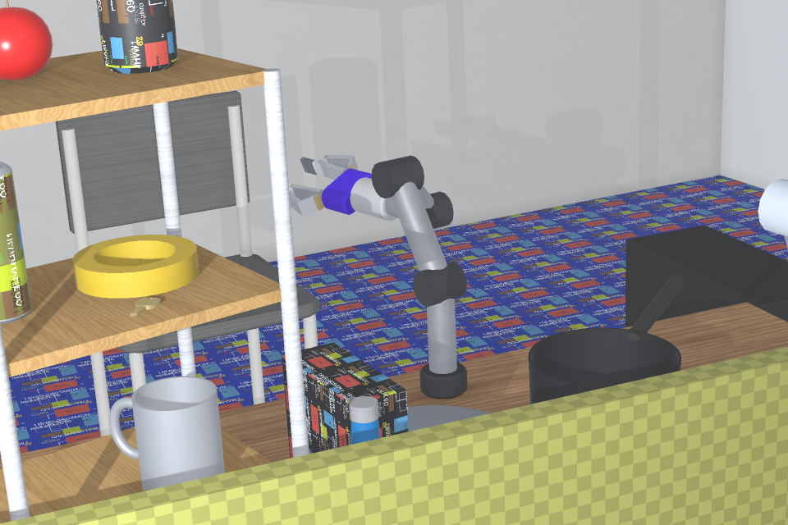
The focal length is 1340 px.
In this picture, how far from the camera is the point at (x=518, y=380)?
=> About 1.99 m.
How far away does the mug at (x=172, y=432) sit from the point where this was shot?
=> Its depth is about 1.23 m.
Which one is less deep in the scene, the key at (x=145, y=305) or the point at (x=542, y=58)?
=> the key at (x=145, y=305)
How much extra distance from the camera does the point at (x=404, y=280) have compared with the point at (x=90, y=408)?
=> The gap is 0.84 m.
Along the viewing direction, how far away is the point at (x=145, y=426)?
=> Approximately 1.23 m.
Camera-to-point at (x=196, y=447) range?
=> Around 1.24 m.
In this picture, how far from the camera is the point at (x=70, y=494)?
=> It's roughly 1.27 m from the lens.
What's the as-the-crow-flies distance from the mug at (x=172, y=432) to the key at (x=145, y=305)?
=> Just about 0.13 m.
